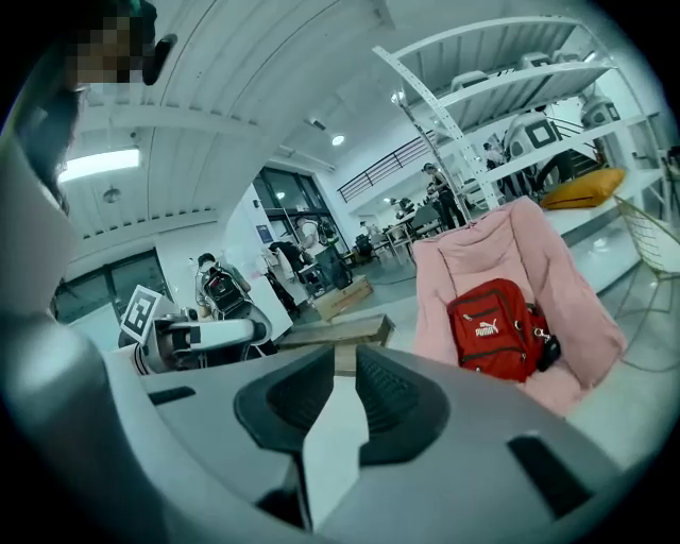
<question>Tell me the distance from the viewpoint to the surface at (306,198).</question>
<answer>Approximately 552.0 centimeters.</answer>
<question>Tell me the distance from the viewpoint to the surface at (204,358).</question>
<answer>Approximately 14.1 centimeters.</answer>
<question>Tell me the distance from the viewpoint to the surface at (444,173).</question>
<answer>Approximately 101.0 centimeters.</answer>
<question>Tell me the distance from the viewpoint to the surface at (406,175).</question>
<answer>Approximately 524.7 centimeters.</answer>
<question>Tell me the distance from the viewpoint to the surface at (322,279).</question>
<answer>Approximately 308.8 centimeters.</answer>
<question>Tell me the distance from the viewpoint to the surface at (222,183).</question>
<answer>Approximately 191.4 centimeters.</answer>
